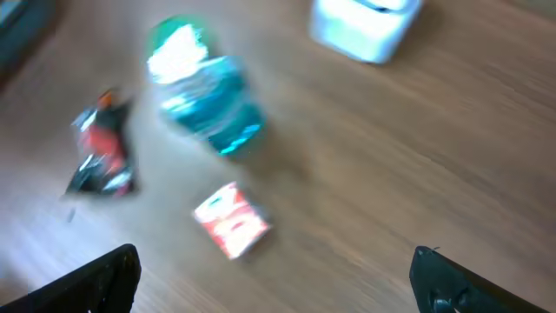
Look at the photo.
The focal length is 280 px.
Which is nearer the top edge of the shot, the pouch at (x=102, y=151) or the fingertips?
The pouch at (x=102, y=151)
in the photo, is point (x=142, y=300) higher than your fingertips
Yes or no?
No
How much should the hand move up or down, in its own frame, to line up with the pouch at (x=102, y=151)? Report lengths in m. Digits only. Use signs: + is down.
0.072
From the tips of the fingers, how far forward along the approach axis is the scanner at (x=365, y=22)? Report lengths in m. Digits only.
0.274
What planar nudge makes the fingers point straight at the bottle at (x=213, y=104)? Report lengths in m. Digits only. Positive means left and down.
(0.053, -0.012)
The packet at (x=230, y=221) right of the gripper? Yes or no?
No
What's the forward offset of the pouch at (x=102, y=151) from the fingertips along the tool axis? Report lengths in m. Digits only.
0.252
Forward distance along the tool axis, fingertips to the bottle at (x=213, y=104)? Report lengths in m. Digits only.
0.162
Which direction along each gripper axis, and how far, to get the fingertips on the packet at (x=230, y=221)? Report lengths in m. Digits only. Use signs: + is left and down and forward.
(0.051, 0.126, 0.184)
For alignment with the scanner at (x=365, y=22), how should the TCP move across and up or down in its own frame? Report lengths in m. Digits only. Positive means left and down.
(-0.098, -0.077)
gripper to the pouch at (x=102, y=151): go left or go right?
left
